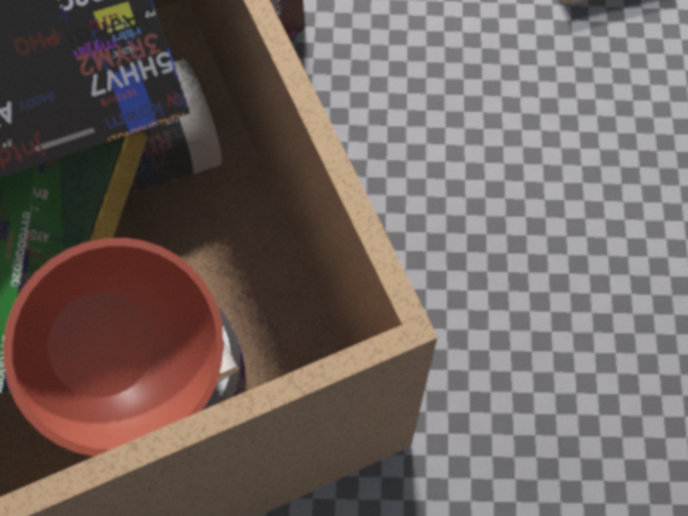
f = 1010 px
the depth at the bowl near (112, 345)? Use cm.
41.7
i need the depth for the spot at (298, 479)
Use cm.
44.7
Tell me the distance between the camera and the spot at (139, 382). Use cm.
42.0
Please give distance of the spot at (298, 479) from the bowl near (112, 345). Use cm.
10.1
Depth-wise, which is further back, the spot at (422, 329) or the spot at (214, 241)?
spot at (214, 241)
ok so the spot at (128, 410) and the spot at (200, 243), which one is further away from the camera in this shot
spot at (200, 243)
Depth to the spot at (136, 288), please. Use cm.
41.8
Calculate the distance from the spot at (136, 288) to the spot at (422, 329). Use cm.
13.8
